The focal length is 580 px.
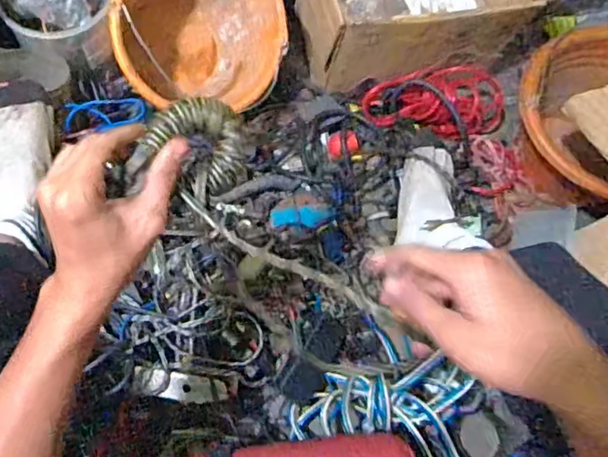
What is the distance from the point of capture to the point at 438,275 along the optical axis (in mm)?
386

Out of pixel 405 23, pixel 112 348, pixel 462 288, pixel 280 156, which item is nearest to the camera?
pixel 462 288

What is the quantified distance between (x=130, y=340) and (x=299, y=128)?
0.416 metres

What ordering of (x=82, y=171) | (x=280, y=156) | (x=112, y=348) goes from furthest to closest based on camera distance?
1. (x=280, y=156)
2. (x=112, y=348)
3. (x=82, y=171)

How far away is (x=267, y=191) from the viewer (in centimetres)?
83.8

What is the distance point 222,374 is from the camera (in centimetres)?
68.8

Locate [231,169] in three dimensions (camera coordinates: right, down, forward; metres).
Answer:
(-0.053, -0.042, 0.407)

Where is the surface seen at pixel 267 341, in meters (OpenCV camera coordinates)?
(-0.049, 0.141, 0.724)

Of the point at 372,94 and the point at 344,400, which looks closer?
the point at 344,400

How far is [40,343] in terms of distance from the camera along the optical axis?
35.9cm

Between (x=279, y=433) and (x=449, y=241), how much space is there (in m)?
0.334

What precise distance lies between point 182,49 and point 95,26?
0.564ft

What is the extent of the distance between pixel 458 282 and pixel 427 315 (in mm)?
28

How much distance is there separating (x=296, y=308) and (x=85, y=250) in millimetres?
437

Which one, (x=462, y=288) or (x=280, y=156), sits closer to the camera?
(x=462, y=288)

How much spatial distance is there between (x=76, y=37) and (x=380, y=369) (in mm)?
613

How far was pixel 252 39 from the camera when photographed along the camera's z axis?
88.0 cm

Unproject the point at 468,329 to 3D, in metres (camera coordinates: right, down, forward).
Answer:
(0.094, 0.060, 0.368)

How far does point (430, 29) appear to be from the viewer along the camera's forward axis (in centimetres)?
82.4

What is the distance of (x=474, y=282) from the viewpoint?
0.373 meters

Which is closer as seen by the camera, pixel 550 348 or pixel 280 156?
pixel 550 348

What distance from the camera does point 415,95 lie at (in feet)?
2.929

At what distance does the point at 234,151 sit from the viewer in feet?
1.331
